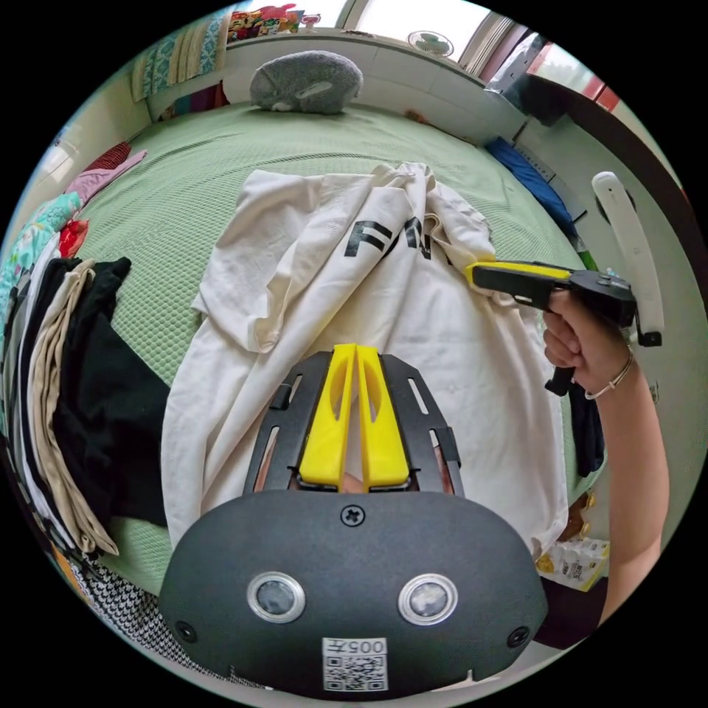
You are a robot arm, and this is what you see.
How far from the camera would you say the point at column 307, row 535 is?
4.2 centimetres
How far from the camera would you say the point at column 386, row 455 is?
7.0 centimetres
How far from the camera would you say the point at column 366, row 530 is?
4.3 centimetres
